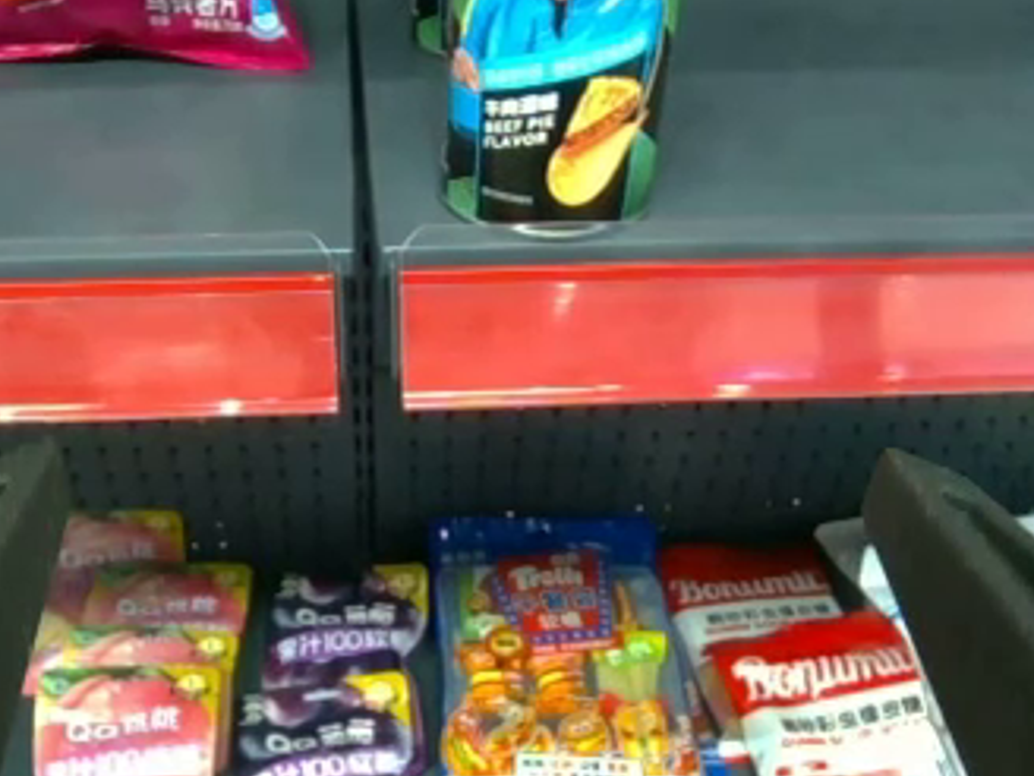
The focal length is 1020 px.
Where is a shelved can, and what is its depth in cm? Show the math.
Location: (562, 7)
Endpoints: (449, 83), (663, 83)
Apparent size = 663 - 449 = 214 px
Physical size ≈ 5.9 cm
Distance = focal length × physical size / apparent size = 1020 × 5.9 / 214 = 28.1 cm
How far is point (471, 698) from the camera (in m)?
0.641
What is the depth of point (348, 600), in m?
0.720
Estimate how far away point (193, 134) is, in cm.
35.8
